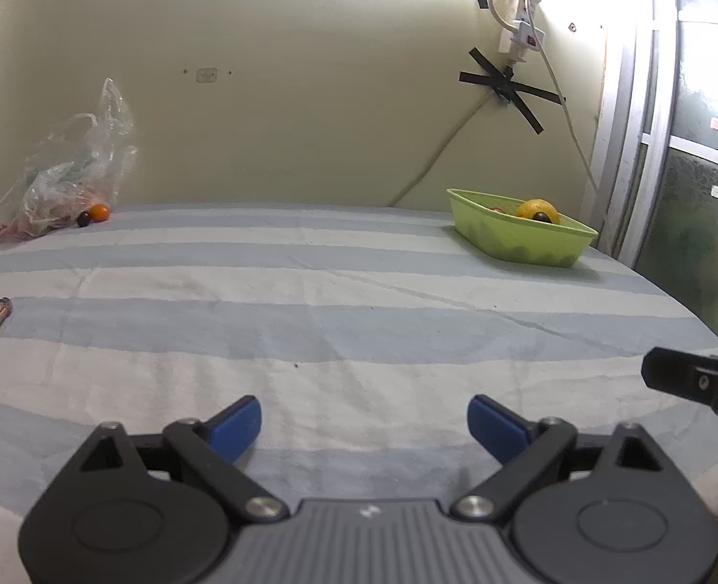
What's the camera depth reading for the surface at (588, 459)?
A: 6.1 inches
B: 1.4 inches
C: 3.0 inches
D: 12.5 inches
C: 3.0 inches
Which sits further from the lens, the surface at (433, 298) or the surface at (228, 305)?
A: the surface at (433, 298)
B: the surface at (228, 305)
A: the surface at (433, 298)
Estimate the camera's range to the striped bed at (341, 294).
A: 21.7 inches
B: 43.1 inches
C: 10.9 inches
C: 10.9 inches
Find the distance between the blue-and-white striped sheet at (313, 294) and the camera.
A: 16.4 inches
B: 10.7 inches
B: 10.7 inches
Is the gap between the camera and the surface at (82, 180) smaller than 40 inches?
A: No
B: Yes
B: Yes
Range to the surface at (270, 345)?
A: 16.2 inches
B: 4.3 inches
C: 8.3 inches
C: 8.3 inches
